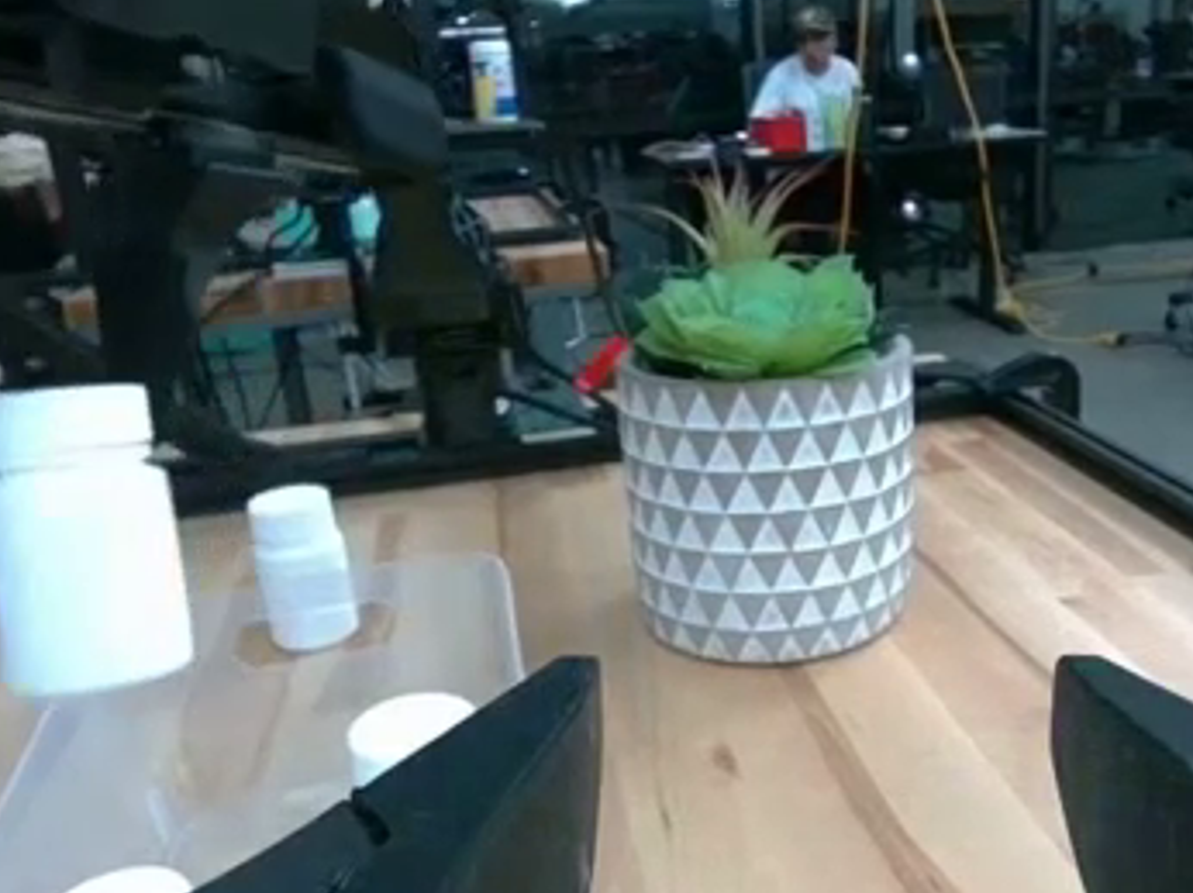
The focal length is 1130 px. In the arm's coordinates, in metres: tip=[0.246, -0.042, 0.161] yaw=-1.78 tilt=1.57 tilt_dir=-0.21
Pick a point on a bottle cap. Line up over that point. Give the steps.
Bottle cap: at (49, 425)
Spot straight below the gripper: below the picture
Error right in the picture ≈ -0.167 m
Error up in the picture ≈ 0.146 m
Picture right, in the arm's axes = (cos(yaw), sin(yaw)) = (cos(-1.78), sin(-1.78)) = (-0.208, -0.978)
Picture up, in the arm's axes = (-sin(yaw), cos(yaw)) = (0.978, -0.208)
Move = error right * picture right + error up * picture up = -0.167 * (-0.208, -0.978) + 0.146 * (0.978, -0.208) = (0.178, 0.133) m
Target = tip + move = (0.246, -0.042) + (0.178, 0.133) = (0.424, 0.091) m
Length of the move = sqrt(0.178^2 + 0.133^2) = 0.222 m
Lined up before the move (within 0.02 m)? 0.222 >= 0.02, so no
